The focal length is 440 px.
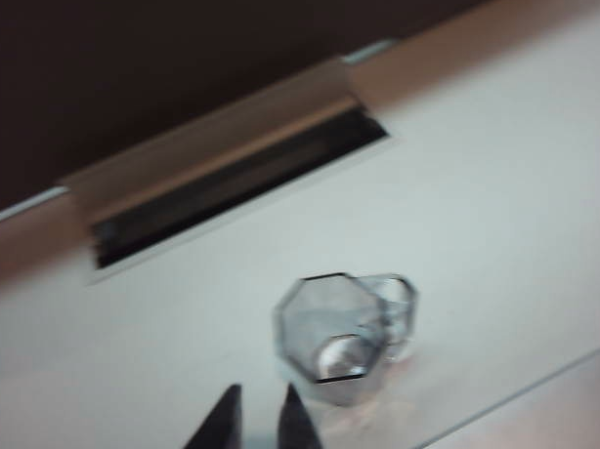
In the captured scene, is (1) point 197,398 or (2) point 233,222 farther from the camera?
(2) point 233,222

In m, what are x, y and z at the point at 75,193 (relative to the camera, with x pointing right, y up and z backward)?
(-0.264, 0.036, -0.529)

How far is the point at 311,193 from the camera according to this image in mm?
498

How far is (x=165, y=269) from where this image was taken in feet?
1.569

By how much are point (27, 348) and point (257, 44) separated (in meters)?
0.404

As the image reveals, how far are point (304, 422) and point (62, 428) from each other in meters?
0.415

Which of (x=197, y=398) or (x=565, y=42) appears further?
(x=565, y=42)

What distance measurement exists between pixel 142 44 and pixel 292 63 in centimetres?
17.7

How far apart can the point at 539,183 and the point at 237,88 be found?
1.159 feet

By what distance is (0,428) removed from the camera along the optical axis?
16.35 inches

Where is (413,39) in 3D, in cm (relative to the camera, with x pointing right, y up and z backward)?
(15.7, 25.5, -61.0)

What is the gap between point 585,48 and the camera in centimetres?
54.2

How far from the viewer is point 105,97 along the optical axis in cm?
48.1

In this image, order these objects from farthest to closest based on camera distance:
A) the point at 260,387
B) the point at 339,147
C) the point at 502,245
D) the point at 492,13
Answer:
the point at 492,13 > the point at 339,147 > the point at 502,245 > the point at 260,387

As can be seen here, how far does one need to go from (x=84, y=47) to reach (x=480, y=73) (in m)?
0.448

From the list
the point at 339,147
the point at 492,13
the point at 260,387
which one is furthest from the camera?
the point at 492,13

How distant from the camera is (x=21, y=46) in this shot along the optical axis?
0.409 metres

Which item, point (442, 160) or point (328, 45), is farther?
point (328, 45)

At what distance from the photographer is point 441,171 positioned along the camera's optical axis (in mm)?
481

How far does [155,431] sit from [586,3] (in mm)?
724

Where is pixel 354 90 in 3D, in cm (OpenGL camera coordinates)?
(7.1, 17.5, -57.8)

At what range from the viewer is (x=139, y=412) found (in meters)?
0.400

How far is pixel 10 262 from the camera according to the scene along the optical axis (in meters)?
0.525
